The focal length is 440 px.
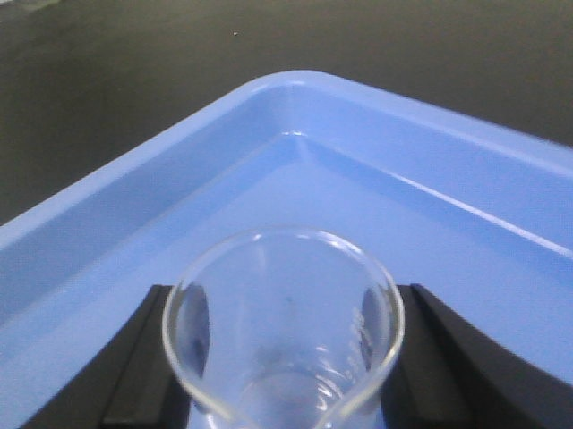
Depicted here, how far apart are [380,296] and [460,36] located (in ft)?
0.911

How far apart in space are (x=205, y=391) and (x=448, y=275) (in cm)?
11.6

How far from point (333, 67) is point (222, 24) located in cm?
14.4

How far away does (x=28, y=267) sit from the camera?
0.592 ft

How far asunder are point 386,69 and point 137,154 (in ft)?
0.577

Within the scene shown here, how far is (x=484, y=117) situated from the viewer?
24.1 centimetres

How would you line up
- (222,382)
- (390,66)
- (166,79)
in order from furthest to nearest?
(166,79) > (390,66) > (222,382)

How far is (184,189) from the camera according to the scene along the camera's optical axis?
0.217 meters

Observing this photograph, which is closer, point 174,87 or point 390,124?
point 390,124

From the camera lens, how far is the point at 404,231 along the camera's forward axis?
0.609ft

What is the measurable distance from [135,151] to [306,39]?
19.6 cm

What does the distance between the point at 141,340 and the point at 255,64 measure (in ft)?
0.891

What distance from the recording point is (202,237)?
0.661ft

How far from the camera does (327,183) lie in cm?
21.5

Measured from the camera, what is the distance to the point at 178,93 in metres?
0.310

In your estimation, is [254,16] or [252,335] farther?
[254,16]

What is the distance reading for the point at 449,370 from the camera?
8.7 centimetres

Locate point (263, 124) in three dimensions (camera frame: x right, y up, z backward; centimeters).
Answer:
(-1.2, 4.1, -23.6)

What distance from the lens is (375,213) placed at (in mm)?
195

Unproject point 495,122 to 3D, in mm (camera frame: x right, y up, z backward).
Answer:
(110, 41, -236)

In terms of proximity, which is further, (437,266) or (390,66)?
(390,66)

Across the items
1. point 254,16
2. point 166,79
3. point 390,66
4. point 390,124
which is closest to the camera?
point 390,124

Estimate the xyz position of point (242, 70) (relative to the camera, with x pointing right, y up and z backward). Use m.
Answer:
(-0.032, 0.096, -0.325)
